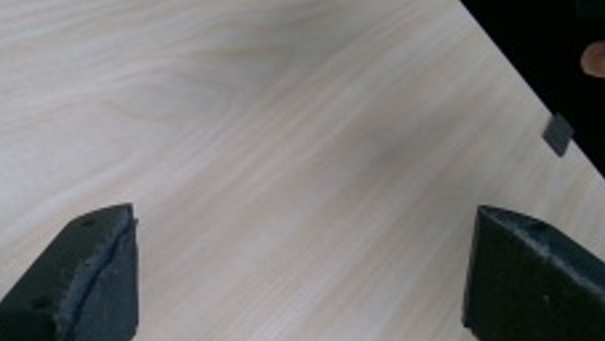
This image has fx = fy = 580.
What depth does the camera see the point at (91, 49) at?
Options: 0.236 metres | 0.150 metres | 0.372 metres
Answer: 0.236 metres
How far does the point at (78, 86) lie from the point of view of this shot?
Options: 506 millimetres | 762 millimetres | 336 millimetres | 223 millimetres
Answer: 223 millimetres
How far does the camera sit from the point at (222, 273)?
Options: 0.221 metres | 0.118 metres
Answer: 0.221 metres
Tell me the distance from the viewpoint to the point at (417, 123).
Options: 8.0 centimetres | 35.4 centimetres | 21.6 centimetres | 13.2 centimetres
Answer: 35.4 centimetres
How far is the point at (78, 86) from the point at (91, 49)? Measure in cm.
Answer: 2.1 centimetres.
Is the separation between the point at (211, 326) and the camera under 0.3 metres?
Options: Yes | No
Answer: Yes
